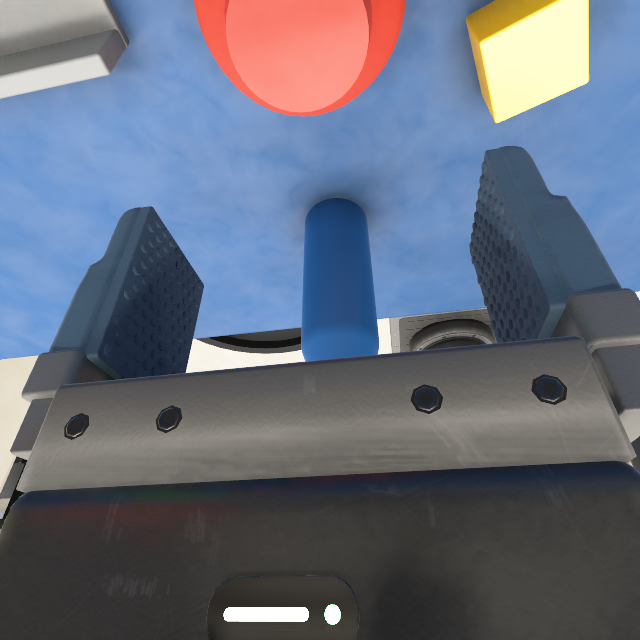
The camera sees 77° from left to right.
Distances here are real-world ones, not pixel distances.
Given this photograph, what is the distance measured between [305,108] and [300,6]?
44 millimetres

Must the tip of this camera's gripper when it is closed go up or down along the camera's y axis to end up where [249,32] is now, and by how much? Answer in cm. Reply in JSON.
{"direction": "up", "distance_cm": 10.3}

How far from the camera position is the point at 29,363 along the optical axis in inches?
94.73

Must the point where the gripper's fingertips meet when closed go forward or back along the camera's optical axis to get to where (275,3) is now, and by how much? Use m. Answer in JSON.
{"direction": "forward", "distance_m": 0.048}

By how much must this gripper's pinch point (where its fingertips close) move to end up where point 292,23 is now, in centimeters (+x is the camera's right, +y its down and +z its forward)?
(-1.3, -10.5, 5.4)

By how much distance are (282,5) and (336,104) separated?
66mm

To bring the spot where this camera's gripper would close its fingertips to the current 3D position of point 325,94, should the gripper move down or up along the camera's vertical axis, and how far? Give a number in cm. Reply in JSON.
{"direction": "up", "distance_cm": 8.7}

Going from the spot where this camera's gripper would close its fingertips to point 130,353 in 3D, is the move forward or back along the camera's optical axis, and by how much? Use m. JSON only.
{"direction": "back", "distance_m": 0.027}

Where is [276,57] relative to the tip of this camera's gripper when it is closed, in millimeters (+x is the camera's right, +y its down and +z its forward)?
(-21, -97, 65)

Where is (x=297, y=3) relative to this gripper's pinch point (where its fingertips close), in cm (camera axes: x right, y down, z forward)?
(-1.0, -10.9, 4.8)

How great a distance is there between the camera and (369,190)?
0.363 meters

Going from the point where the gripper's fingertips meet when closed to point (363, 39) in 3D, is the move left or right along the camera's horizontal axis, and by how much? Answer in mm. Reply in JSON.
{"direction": "right", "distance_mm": 20}

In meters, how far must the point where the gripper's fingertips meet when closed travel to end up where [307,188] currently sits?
0.249

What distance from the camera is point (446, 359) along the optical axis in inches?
2.59

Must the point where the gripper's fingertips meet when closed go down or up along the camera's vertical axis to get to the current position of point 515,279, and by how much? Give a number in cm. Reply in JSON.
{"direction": "down", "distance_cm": 2.0}

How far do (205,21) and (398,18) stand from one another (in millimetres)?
98

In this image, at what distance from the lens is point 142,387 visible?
2.91 inches

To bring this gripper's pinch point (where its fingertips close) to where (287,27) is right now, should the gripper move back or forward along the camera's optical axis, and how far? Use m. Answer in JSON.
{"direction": "forward", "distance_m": 0.055}

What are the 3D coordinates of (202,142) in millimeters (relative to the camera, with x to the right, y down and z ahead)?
(-95, -143, 325)

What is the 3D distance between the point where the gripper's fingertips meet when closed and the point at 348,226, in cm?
22.4
